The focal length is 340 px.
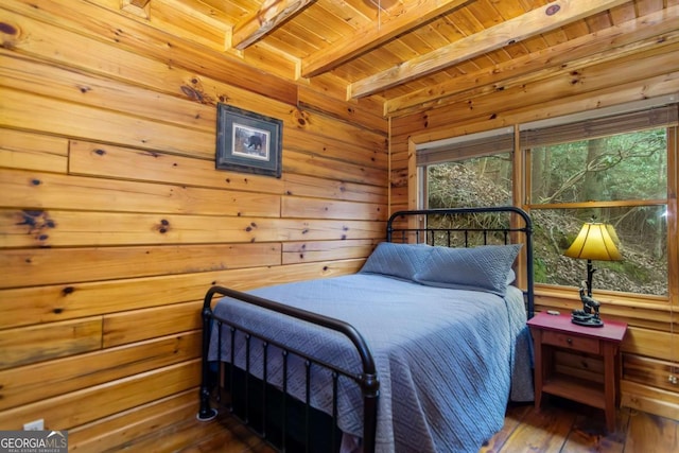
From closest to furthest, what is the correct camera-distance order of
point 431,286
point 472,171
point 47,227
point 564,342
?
1. point 47,227
2. point 564,342
3. point 431,286
4. point 472,171

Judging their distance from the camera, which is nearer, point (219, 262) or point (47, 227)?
point (47, 227)

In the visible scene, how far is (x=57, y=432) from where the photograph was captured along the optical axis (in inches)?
60.2

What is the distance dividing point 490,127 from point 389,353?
7.46 feet

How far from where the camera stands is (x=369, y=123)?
3268mm

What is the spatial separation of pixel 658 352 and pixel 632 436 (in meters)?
0.59

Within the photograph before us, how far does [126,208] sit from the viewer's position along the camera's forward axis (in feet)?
5.79

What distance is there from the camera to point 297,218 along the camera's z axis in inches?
102

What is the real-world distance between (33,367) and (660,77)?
3711 mm

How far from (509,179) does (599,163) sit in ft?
1.94

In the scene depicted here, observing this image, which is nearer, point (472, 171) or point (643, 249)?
point (643, 249)

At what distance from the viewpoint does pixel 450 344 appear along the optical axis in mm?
1505

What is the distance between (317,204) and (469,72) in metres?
1.68

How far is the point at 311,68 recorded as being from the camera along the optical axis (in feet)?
8.25

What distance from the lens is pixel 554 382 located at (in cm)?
210

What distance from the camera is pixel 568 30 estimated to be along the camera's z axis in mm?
2225

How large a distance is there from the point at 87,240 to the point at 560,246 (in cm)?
302

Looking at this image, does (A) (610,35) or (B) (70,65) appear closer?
(B) (70,65)

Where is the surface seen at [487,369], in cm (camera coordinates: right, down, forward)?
(75, 73, 171)

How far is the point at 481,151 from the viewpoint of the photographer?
291cm

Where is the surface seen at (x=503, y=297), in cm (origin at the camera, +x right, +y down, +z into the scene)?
(104, 45, 213)

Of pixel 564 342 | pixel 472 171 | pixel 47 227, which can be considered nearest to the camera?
pixel 47 227

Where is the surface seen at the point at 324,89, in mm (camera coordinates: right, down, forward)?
(-130, -1152, 2836)
